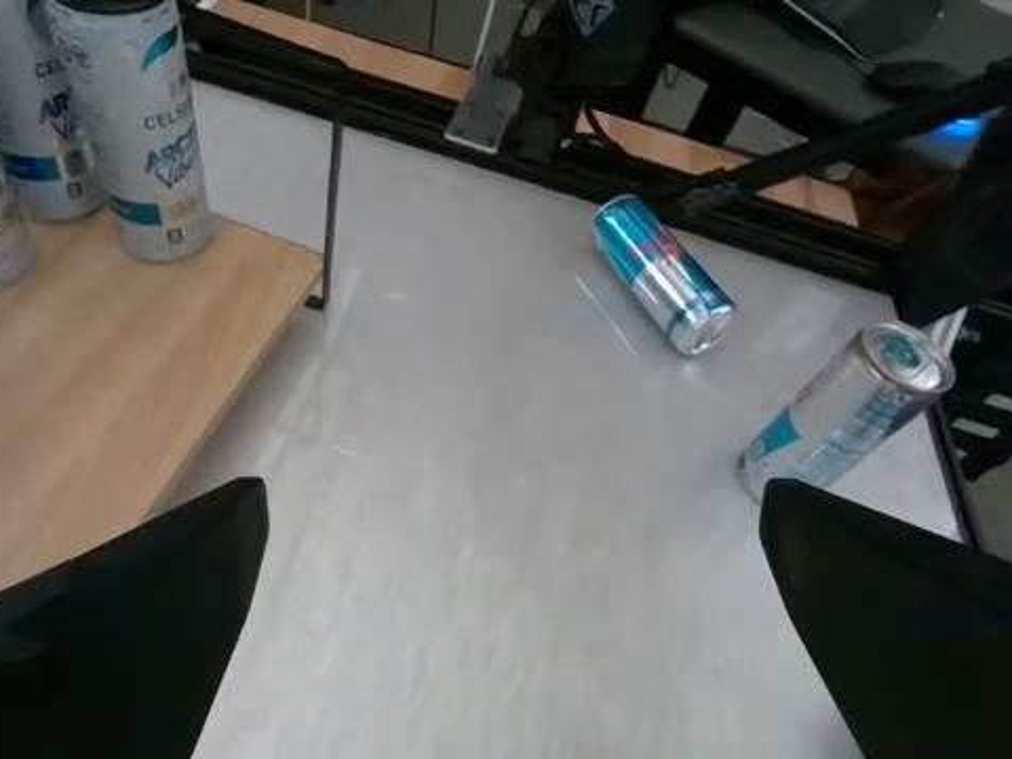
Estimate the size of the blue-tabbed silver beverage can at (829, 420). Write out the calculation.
Physical size ≈ 14.0 cm
Edges: (745, 488), (931, 339)
Apparent size = √((931 - 745)² + (488 - 339)²) = 238 px
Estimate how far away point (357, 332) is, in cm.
47.7
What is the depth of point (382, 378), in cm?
45.6
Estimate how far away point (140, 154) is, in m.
0.355
